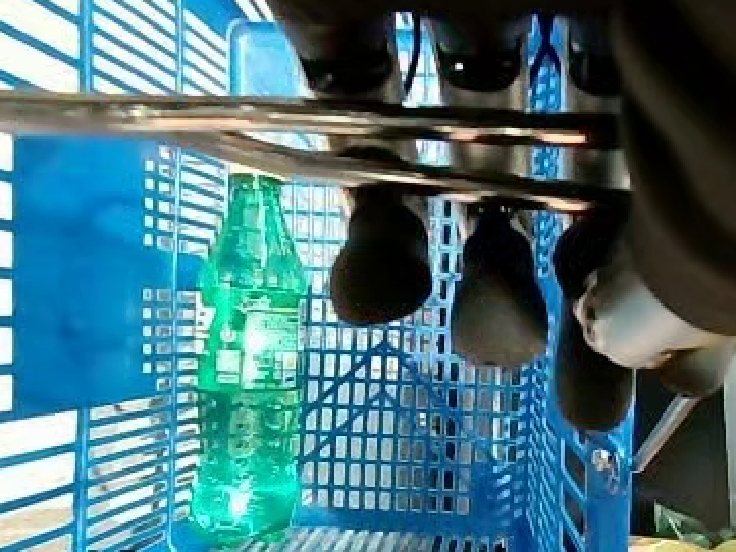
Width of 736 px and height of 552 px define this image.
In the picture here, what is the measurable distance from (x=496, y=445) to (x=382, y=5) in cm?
40.5

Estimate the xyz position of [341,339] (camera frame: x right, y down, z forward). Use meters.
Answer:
(-0.019, 0.049, 0.497)

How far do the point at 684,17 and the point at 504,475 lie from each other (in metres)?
0.43

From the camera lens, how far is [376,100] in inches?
4.46

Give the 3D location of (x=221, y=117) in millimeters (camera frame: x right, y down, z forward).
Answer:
(-22, -24, 112)

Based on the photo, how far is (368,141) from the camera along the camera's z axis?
0.383 ft

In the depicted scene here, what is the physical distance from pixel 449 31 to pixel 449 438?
393 millimetres

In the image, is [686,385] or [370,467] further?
[370,467]

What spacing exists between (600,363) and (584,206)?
3.0 centimetres

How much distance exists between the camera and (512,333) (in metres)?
0.12

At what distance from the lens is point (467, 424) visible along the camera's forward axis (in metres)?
0.47

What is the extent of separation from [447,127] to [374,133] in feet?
0.04

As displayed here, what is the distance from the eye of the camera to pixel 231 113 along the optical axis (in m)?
0.11

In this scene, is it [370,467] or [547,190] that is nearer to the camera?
[547,190]

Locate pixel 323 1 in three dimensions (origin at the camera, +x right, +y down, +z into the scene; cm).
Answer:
(-0.5, -3.4, 9.1)

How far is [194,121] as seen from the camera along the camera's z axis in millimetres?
113

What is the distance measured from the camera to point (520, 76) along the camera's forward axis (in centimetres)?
11.8

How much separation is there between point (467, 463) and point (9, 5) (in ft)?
1.16

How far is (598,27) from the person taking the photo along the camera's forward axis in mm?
104

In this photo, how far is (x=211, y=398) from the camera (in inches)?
13.68
